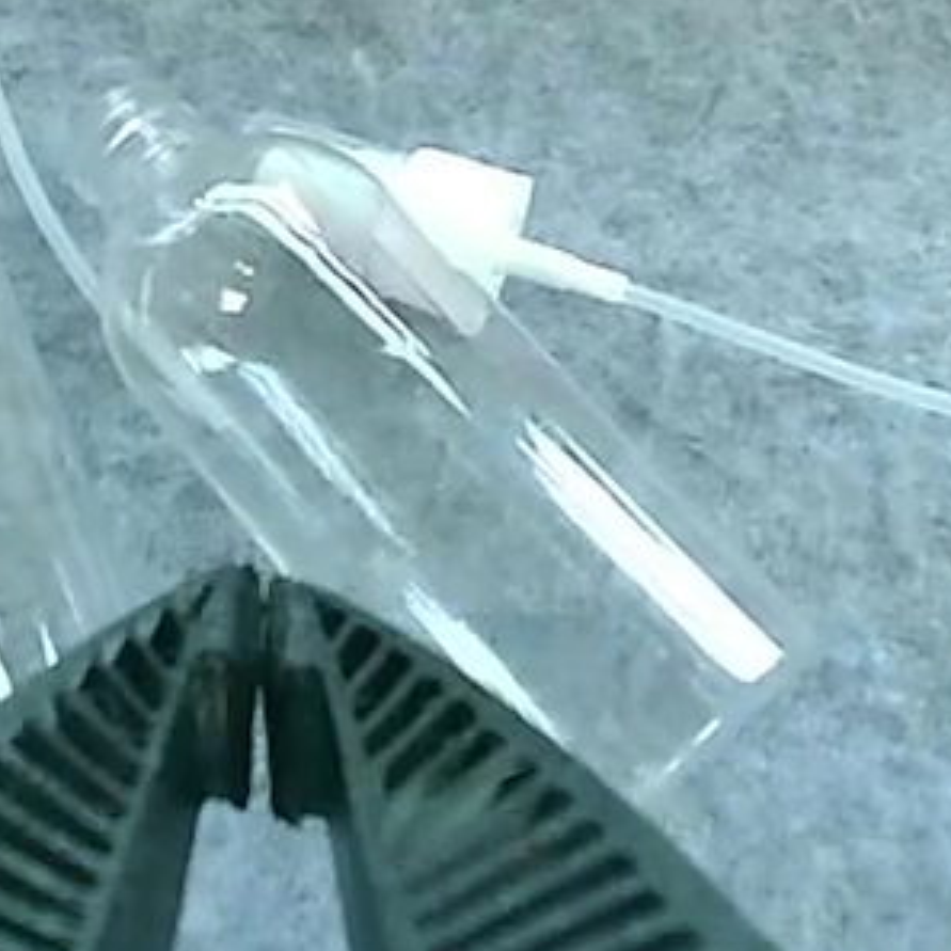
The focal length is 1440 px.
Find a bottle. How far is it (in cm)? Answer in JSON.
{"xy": [411, 456], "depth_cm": 19.8}
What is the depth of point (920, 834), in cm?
17.8
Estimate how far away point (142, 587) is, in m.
0.185
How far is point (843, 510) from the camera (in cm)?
20.0
